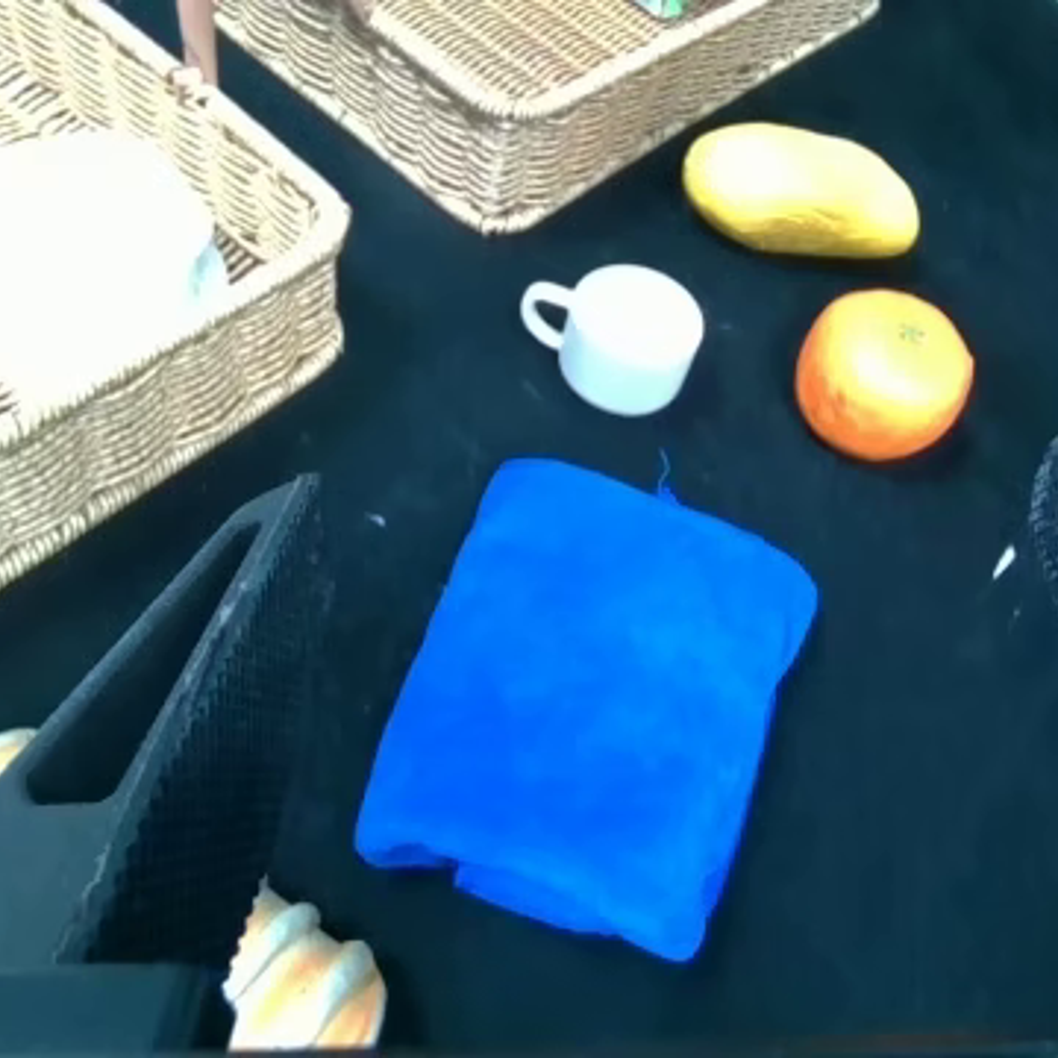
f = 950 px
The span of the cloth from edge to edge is 4.6 inches.
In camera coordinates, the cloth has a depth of 11.7 inches.
